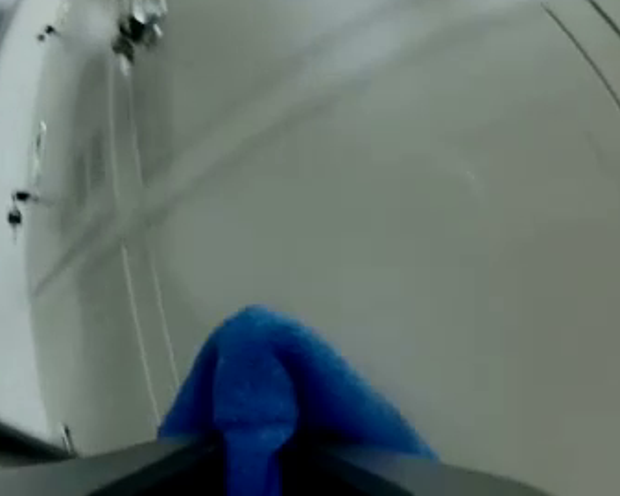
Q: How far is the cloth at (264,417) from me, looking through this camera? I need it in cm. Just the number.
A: 7.2
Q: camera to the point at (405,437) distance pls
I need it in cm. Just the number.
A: 8.0
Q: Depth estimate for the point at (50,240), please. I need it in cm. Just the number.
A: 25.5
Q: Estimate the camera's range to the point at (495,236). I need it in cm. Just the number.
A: 9.9
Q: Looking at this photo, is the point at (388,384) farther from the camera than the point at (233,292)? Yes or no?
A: no
